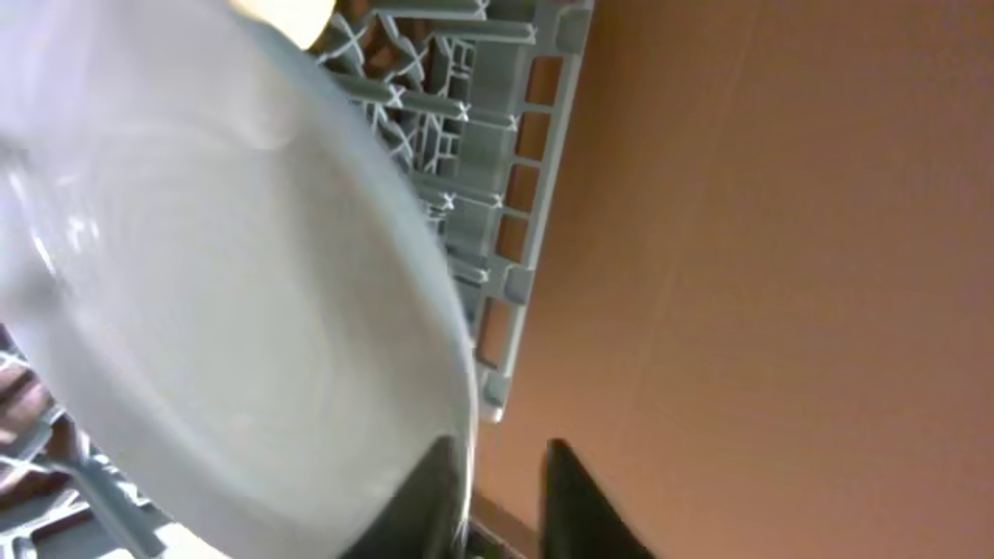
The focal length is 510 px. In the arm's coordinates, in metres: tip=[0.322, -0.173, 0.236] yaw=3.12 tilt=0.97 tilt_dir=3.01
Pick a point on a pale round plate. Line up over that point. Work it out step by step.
Pale round plate: pixel (163, 303)
Going straight down, the gripper lands at: (163, 272)
Error right in the picture ≈ -0.002 m
Error up in the picture ≈ -0.011 m
Picture right, in the arm's axes = (cos(yaw), sin(yaw)) = (cos(3.12), sin(3.12)) = (-1.000, 0.022)
Picture up, in the arm's axes = (-sin(yaw), cos(yaw)) = (-0.022, -1.000)
Move = error right * picture right + error up * picture up = -0.002 * (-1.000, 0.022) + (-0.011) * (-0.022, -1.000) = (0.002, 0.011) m
Target = tip + move = (0.322, -0.173) + (0.002, 0.011) = (0.324, -0.162) m
Distance to move = sqrt(0.002^2 + 0.011^2) = 0.011 m
Lined up before the move (within 0.02 m)? 0.011 < 0.02, so yes
